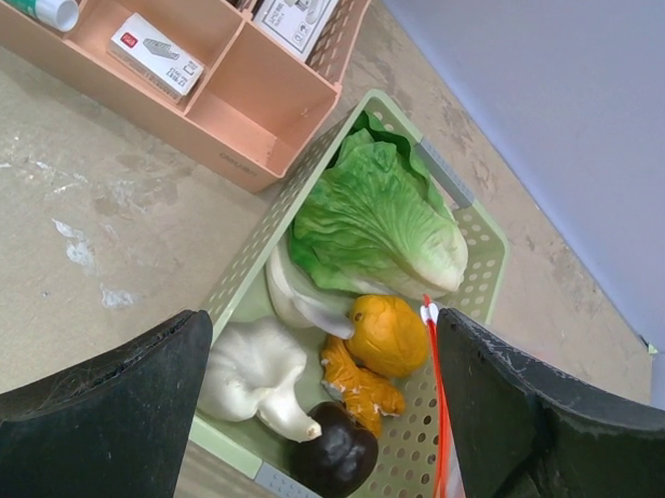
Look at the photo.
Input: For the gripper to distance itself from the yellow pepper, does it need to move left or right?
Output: left
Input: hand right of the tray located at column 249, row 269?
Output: yes
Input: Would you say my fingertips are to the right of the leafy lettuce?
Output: no
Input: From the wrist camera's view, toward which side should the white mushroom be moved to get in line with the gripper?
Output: right
